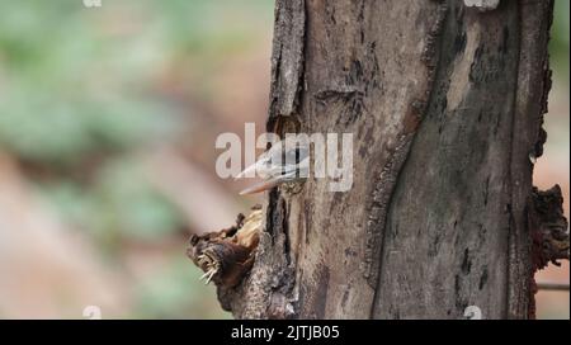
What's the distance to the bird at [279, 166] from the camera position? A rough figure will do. Looking through the camera, the bird at [279, 166] is about 38 in away.
